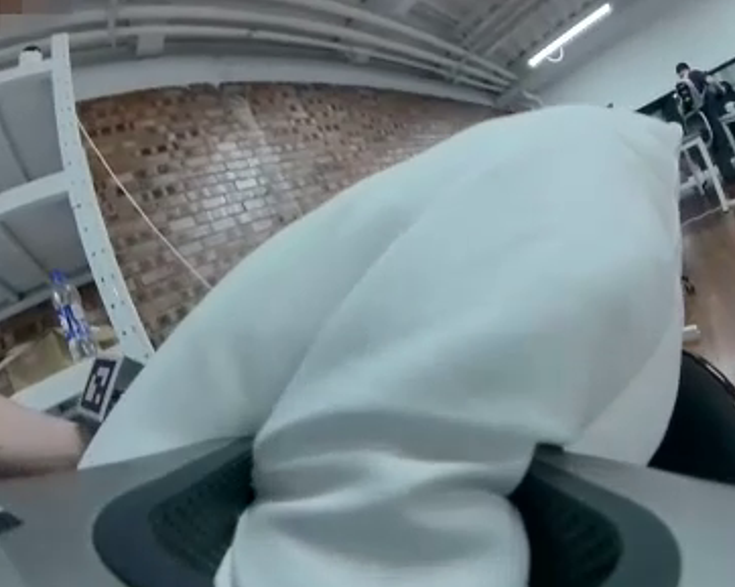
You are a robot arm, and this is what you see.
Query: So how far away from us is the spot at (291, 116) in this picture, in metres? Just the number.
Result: 1.79
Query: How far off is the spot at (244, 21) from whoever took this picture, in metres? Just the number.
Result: 1.37
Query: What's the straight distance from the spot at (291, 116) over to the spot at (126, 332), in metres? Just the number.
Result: 1.76
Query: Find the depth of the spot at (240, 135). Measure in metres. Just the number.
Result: 1.54
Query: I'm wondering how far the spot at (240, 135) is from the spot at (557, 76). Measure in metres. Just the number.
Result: 4.86
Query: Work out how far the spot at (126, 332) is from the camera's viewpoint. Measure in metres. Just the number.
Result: 0.52
